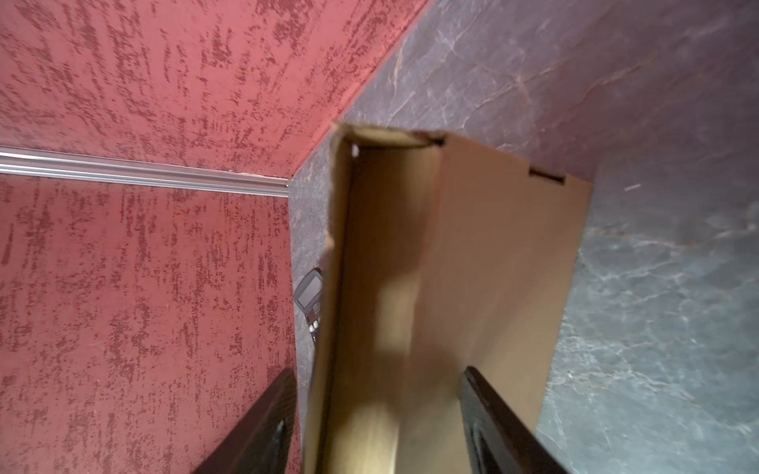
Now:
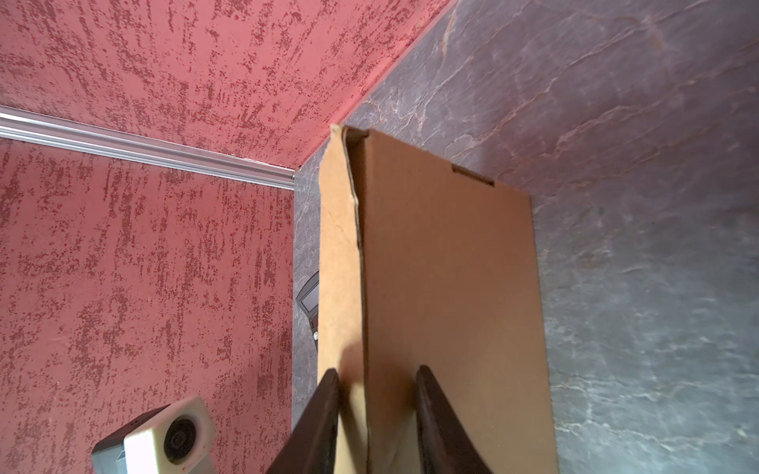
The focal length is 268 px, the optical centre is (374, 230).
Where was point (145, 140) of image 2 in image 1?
[152, 165]
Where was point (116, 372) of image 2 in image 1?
[145, 369]
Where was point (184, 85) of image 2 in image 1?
[182, 120]
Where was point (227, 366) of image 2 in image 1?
[239, 360]
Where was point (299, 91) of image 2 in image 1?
[282, 115]
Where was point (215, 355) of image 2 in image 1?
[228, 351]
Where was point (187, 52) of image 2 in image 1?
[182, 95]
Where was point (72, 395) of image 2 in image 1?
[111, 390]
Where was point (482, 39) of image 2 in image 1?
[420, 78]
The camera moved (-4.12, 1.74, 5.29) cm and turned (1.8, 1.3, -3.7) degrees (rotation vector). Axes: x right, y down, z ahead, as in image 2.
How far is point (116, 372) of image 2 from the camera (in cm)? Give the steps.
Match in image 1: (145, 369)
Lens distortion: small, but non-square pixels can throw off triangulation
Depth by eye: about 42.2 cm
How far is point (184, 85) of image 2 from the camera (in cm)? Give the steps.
Match in image 1: (182, 120)
Lens distortion: small, but non-square pixels can throw off triangulation
Depth by eye: about 37.3 cm
